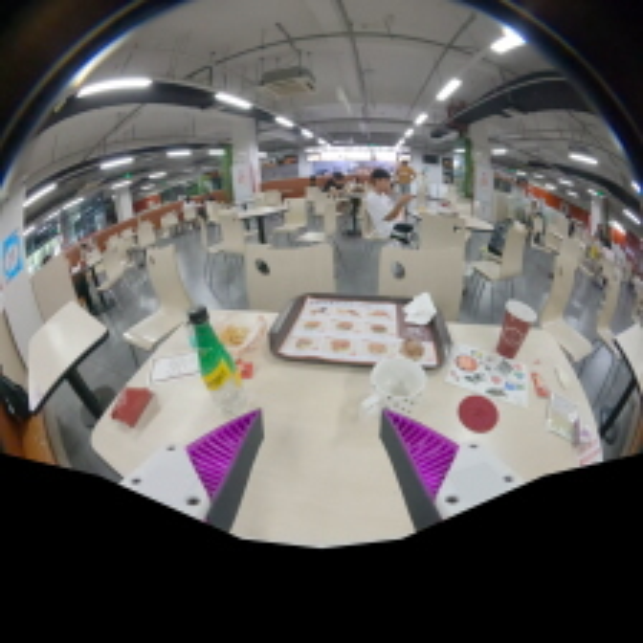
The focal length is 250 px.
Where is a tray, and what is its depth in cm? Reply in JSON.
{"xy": [357, 328], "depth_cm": 64.1}
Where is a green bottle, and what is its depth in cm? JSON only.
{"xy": [208, 351], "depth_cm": 35.0}
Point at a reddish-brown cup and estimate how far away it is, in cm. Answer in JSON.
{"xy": [518, 328], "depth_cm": 45.1}
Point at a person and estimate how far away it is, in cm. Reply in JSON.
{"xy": [377, 202], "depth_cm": 238.1}
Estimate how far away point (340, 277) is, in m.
2.82
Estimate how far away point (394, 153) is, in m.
6.16
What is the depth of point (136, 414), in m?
0.37
